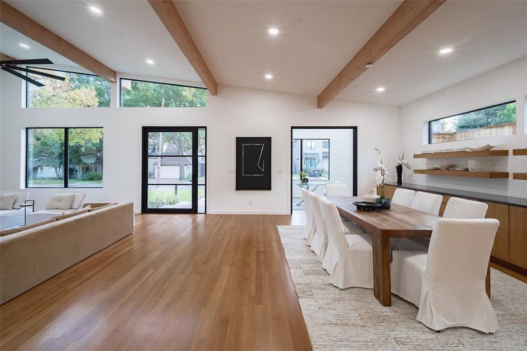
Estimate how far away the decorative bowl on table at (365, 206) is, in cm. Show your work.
Endpoints: (352, 203), (380, 206)
True size ≈ 34.3 cm
Size in pixels = sqrt((380 - 352)^2 + (206 - 203)^2) = 28 px
Focal length ≈ 230 px
Depth = focal length * true size / size in pixels = 230 * 34.3 / 28 = 281.7 cm
